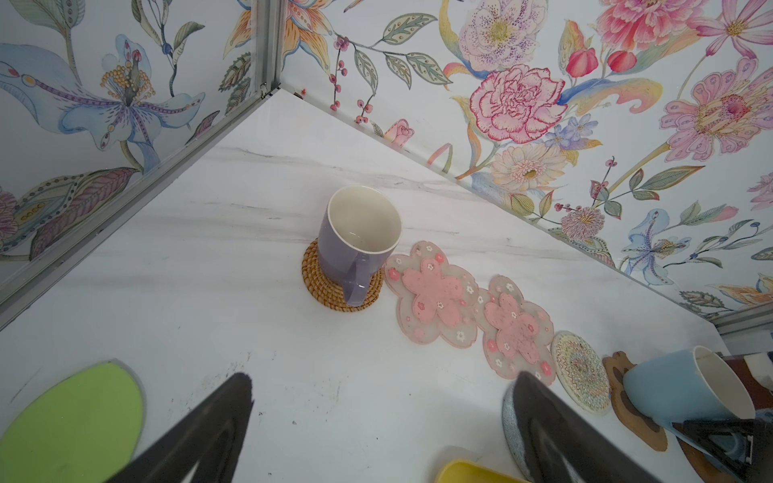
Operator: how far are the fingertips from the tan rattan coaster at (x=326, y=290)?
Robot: roughly 24.1 centimetres
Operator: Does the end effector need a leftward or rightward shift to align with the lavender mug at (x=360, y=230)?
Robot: left
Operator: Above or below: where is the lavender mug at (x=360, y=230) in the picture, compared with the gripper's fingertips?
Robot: above
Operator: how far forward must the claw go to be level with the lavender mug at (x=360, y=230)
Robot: roughly 26.8 centimetres
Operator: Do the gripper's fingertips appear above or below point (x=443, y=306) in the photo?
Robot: below
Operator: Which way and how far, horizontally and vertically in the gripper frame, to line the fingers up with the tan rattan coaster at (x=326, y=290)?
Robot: 6.4 centimetres left, 11.4 centimetres down
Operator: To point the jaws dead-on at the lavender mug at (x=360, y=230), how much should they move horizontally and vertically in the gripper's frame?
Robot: 2.5 centimetres left, 7.1 centimetres down
